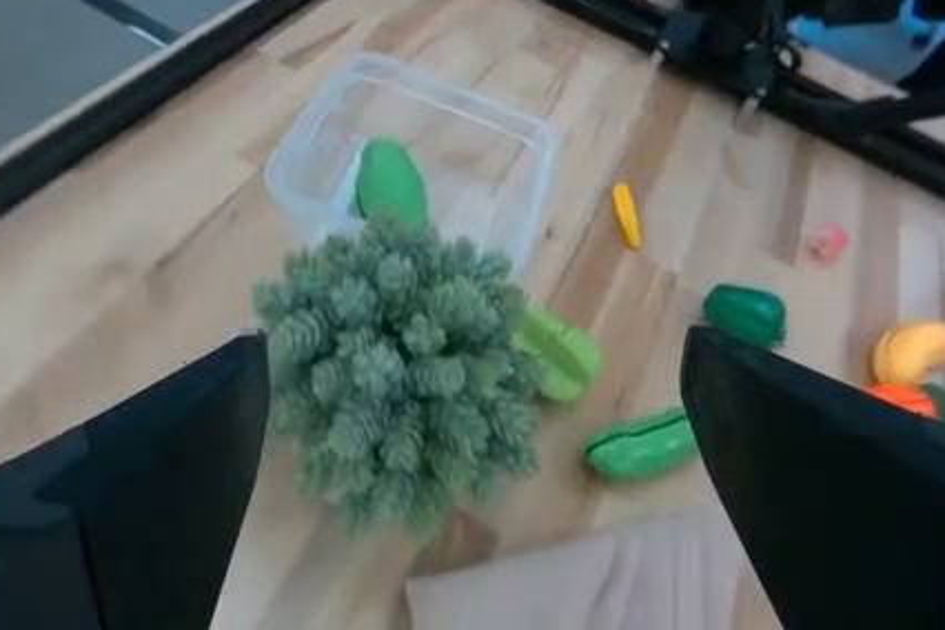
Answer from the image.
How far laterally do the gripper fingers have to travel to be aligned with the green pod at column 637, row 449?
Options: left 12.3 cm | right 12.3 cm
right 12.3 cm
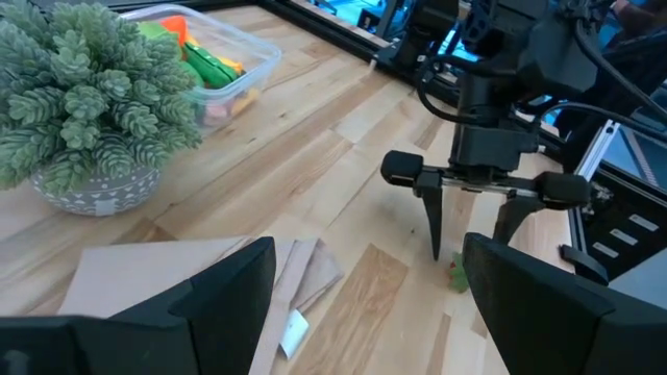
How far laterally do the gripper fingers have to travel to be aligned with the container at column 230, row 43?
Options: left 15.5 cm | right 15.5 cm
left 15.5 cm
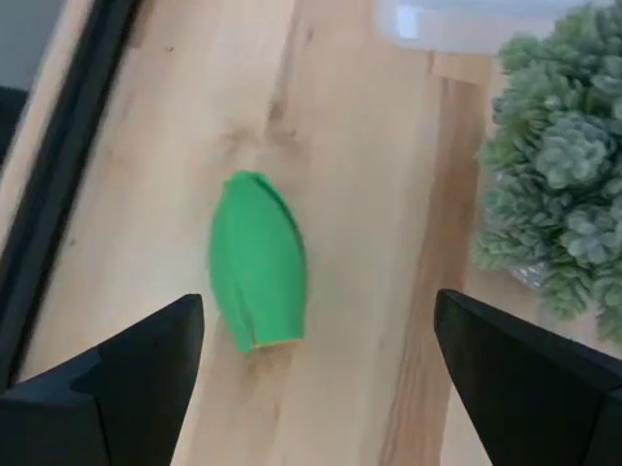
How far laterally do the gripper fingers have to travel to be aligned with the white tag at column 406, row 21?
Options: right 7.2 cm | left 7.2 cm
right 7.2 cm
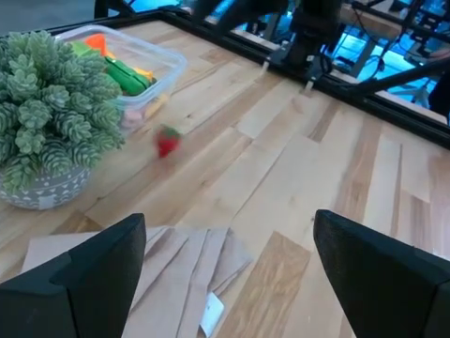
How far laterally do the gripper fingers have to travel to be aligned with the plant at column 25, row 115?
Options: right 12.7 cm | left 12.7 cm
left 12.7 cm
